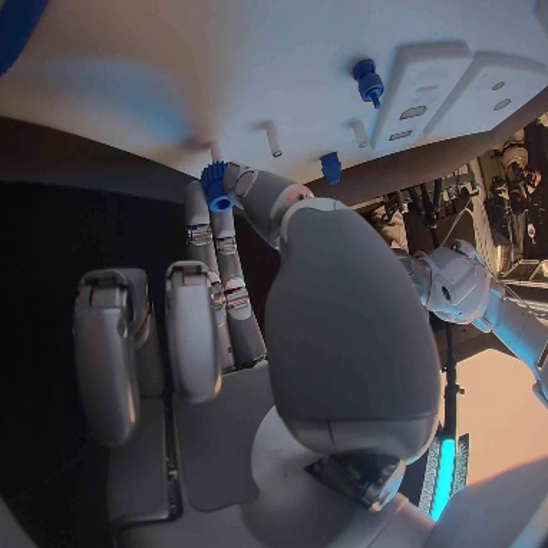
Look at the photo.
Q1. Distance from camera to pixel (313,129): does it exceed 10 centimeters? Reply YES or NO.
A1. YES

Q2. What depth does the camera see pixel (343,86) at, in cm? Digits only.
A2. 9.1

Q3. What's the depth to pixel (151,122), in cm? Digits only.
A3. 7.8

Q4. Taking pixel (336,43) as the closer one, how much farther is pixel (248,108), in cm? Digits only.
A4. 3.3

Q5. Checking: how far is pixel (309,109) from my camera right now, in cm? Digits only.
A5. 10.8

Q6. Measure the straight-line distance from pixel (248,108) to pixel (343,86). Answer in cm. Digits only.
A6. 5.9

Q7. Compute the depth of pixel (284,147) in camera coordinates. Answer in cm. Digits only.
A7. 14.9

Q8. In the actual world, pixel (336,43) is how far from pixel (309,109), in cm? Digits only.
A8. 4.7

